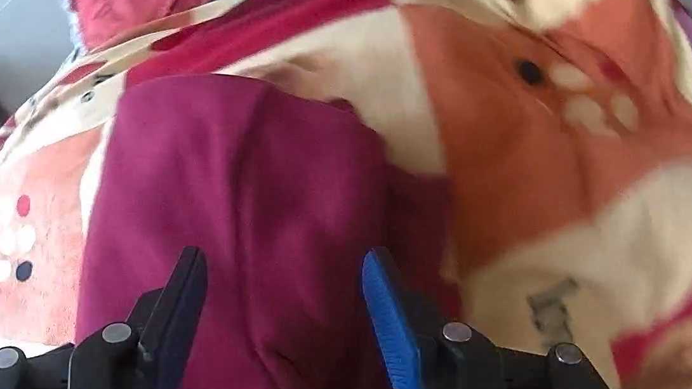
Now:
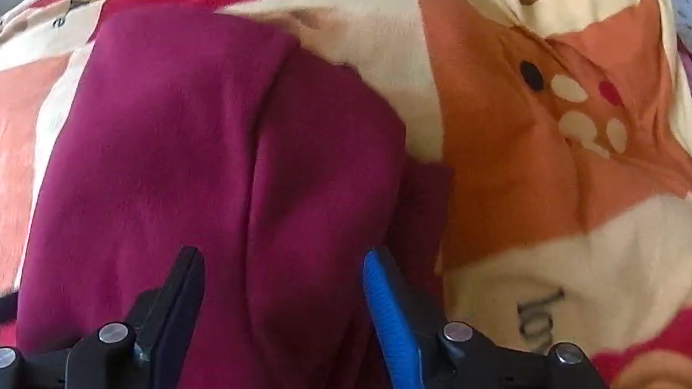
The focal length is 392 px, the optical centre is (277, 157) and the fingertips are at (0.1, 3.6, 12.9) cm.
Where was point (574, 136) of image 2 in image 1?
[578, 123]
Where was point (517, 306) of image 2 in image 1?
[527, 301]
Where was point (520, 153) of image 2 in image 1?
[518, 152]
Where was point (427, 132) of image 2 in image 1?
[425, 150]
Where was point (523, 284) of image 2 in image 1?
[532, 278]
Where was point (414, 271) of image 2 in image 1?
[419, 279]
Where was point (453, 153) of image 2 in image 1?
[454, 165]
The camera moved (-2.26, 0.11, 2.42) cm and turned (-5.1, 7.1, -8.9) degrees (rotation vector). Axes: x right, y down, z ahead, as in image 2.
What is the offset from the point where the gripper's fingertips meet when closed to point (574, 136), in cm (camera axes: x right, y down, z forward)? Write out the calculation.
In image 1: (578, 123)
Lens distortion: large, but it has little effect on this depth
Without the rotation = (578, 123) rotated by (5.1, -7.1, 8.9) degrees = (513, 132)
Parallax in x = 513 - 574 = -61 px
Pixels from centre = 513 - 277 = 236 px
Depth = (focal length * move right - pixels from centre * move ahead) / parallax = (392 * (-2.26) - 236 * 2.42) / (-61) = (-885.92 - 571.12) / (-61) = -1457.04 / (-61) = 23.9 cm
Right of the camera ≈ 23.0 cm
Down from the camera ≈ -1.6 cm
Offset = (right, down, depth) - fingertips = (23.0, -1.6, 23.9) - (0.1, 3.6, 12.9) = (22.9, -5.2, 11.0) cm
Between the fingers? no
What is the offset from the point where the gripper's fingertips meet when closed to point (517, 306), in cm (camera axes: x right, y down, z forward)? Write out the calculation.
In image 1: (527, 301)
Lens distortion: large, but it has little effect on this depth
Without the rotation = (527, 301) rotated by (5.1, -7.1, 8.9) degrees = (438, 285)
Parallax in x = 438 - 517 = -79 px
Pixels from centre = 438 - 277 = 161 px
Depth = (focal length * move right - pixels from centre * move ahead) / parallax = (392 * (-2.26) - 161 * 2.42) / (-79) = (-885.92 - 389.62) / (-79) = -1275.54 / (-79) = 16.1 cm
Right of the camera ≈ 12.1 cm
Down from the camera ≈ 7.6 cm
Offset = (right, down, depth) - fingertips = (12.1, 7.6, 16.1) - (0.1, 3.6, 12.9) = (12.0, 4.0, 3.2) cm
Between the fingers? no
